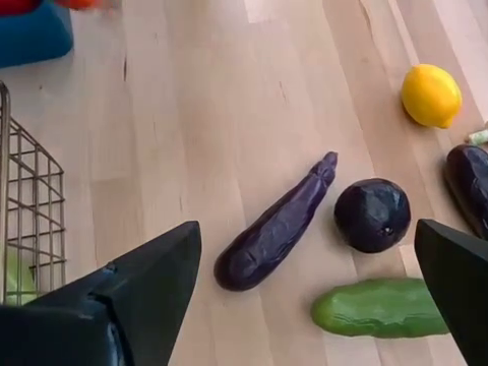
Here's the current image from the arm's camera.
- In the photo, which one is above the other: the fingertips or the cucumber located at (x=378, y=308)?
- In the photo, the fingertips are above the cucumber located at (x=378, y=308).
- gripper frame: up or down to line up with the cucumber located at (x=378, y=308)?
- The gripper should go down.
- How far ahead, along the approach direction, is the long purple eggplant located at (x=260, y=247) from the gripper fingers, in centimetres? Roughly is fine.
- Close to 15 centimetres.
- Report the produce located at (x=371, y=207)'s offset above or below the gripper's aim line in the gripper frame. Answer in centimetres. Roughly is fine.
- Move 6 centimetres down.
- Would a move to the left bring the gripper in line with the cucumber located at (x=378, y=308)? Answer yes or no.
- No
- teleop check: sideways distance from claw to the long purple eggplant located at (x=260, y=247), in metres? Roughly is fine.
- 0.02 metres to the left.
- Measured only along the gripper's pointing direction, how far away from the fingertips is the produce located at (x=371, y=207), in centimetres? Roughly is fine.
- Around 16 centimetres forward.
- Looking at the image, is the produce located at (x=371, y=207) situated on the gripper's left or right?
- Going by the photo, right.
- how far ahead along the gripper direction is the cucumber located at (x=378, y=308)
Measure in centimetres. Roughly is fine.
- That'd be 12 centimetres.
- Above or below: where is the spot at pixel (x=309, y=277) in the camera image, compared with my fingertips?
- The spot at pixel (x=309, y=277) appears below the fingertips in the camera image.
